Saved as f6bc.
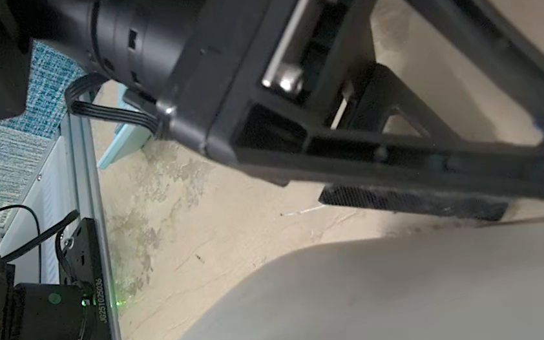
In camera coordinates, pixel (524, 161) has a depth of 8cm.
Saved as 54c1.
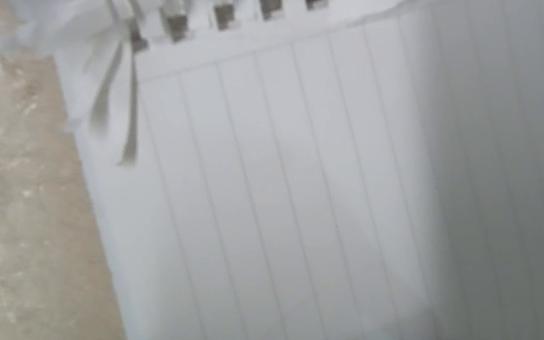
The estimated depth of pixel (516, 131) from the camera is 10cm.
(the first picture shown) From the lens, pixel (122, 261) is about 43cm away.
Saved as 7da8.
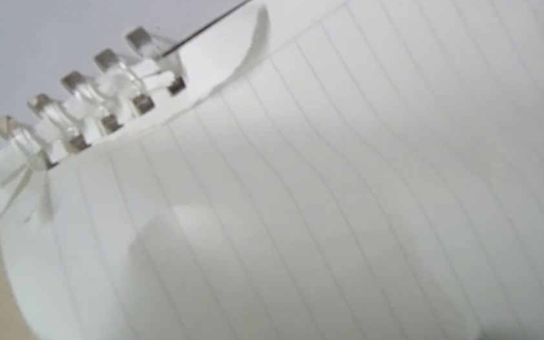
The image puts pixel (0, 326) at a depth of 14cm.
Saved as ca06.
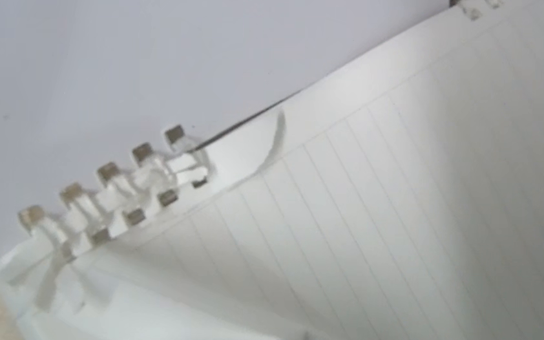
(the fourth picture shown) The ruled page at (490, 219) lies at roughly 14cm from the camera.
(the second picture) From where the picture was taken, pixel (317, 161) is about 10cm away.
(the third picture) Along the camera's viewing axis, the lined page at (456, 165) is 10cm out.
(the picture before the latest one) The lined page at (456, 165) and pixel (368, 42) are 3cm apart.
